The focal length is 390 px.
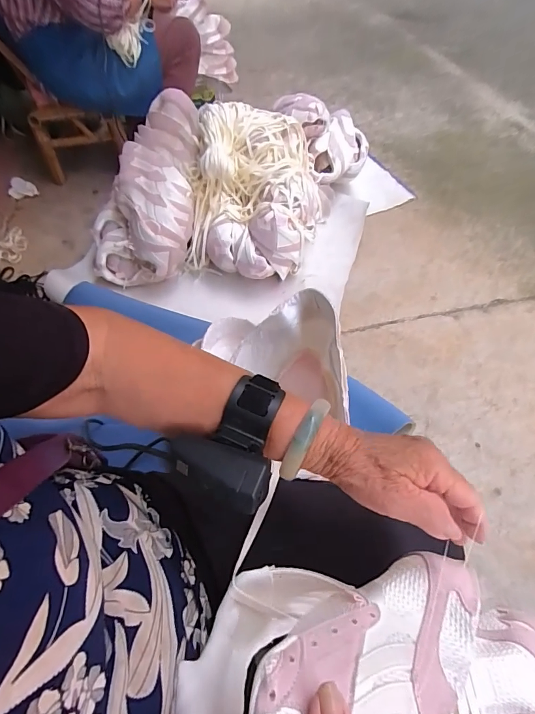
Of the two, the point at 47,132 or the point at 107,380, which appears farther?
the point at 47,132

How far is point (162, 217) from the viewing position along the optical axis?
0.96 m

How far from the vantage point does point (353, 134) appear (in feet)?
3.87

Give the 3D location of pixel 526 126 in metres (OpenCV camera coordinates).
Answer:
(1.056, -0.939, 1.608)

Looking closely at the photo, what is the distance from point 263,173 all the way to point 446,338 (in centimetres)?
62.8

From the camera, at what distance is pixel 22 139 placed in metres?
1.53

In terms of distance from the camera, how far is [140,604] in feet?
0.87

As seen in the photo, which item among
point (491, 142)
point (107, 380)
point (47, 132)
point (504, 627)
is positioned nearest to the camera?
point (107, 380)

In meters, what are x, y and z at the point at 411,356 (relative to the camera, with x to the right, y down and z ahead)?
(0.352, -0.001, 0.963)

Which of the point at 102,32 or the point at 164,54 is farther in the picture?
the point at 164,54

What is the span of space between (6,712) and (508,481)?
2.828 feet

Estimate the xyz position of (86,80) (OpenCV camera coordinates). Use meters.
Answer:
(-0.520, -0.793, 1.131)

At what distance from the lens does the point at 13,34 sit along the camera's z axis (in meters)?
1.03

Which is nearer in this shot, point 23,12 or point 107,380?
point 107,380

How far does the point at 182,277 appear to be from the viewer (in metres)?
1.11

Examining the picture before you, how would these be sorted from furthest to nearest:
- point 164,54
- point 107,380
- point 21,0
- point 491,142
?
point 491,142, point 164,54, point 21,0, point 107,380

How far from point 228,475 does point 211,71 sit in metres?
1.47

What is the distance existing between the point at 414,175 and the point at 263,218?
77.0 cm

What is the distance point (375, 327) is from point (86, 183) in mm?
1141

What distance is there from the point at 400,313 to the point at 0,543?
1005 mm

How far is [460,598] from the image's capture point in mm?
267

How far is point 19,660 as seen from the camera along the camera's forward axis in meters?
0.17

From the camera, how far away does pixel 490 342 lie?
98.1 centimetres
